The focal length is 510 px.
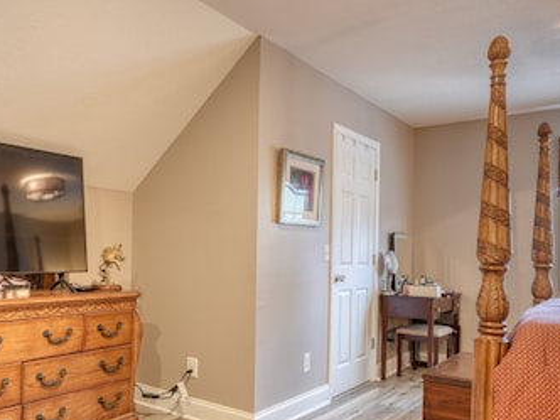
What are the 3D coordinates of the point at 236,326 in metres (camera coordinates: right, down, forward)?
(-0.27, 0.70, 3.02)

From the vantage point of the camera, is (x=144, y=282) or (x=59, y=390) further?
(x=144, y=282)

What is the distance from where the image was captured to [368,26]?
124 inches

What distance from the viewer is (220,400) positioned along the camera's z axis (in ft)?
9.99

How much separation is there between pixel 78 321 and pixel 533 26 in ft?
9.87

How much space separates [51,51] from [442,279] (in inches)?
167

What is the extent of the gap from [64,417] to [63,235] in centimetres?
100

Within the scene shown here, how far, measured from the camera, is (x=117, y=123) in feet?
9.97

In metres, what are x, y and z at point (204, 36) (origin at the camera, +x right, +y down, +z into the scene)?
(-0.44, -0.97, 2.92)

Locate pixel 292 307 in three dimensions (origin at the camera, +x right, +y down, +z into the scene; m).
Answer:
(0.06, 0.64, 3.33)

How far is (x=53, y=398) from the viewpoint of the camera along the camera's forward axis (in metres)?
2.30

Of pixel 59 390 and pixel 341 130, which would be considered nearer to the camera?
pixel 59 390

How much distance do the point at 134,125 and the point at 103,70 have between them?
1.60 ft

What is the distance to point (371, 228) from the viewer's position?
4.57m

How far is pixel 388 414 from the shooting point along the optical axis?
3579 mm

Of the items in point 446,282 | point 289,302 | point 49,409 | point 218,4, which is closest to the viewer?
point 49,409

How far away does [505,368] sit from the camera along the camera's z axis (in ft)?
7.90

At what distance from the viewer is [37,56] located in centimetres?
239

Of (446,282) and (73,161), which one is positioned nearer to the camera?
(73,161)

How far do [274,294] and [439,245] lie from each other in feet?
9.01

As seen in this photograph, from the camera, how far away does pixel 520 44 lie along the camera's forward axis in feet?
11.7

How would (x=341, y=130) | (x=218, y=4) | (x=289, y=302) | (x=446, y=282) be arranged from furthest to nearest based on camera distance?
1. (x=446, y=282)
2. (x=341, y=130)
3. (x=289, y=302)
4. (x=218, y=4)

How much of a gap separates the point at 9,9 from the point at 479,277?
450cm
